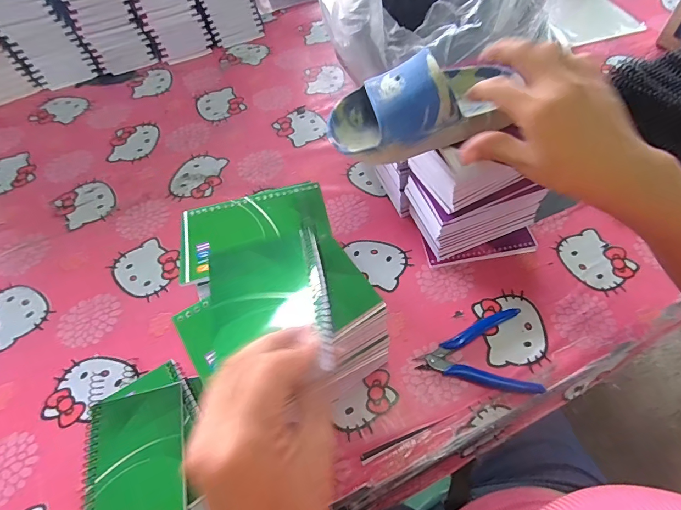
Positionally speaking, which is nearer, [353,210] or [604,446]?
[353,210]

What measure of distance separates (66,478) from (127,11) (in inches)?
26.60

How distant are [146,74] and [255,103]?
0.733ft

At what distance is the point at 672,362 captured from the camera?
3.771ft

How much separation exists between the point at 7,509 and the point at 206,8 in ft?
2.416

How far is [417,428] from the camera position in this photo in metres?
0.365

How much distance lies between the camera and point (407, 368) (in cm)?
39.8

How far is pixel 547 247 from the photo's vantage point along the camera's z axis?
1.487 ft

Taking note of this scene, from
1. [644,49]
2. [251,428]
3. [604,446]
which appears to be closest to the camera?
[251,428]

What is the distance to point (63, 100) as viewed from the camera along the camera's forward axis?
705 mm

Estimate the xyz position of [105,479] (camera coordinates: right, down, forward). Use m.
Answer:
(-0.205, 0.198, 0.363)

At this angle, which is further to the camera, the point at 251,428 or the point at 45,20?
the point at 45,20

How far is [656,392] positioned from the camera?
109.5 cm

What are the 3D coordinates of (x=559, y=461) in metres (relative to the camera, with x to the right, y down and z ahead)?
(0.278, 0.261, 0.470)

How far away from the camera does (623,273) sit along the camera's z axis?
16.66 inches

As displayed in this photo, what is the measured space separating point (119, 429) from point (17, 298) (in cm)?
23.9

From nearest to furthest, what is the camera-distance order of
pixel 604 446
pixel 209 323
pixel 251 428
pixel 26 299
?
pixel 251 428 → pixel 209 323 → pixel 26 299 → pixel 604 446

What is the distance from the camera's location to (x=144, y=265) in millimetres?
505

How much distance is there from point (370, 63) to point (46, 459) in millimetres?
566

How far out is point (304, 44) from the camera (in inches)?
29.34

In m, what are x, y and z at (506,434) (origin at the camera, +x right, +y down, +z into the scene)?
(0.181, 0.195, 0.410)

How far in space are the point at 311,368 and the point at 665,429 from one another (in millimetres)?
1339

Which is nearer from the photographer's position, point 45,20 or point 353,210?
point 353,210
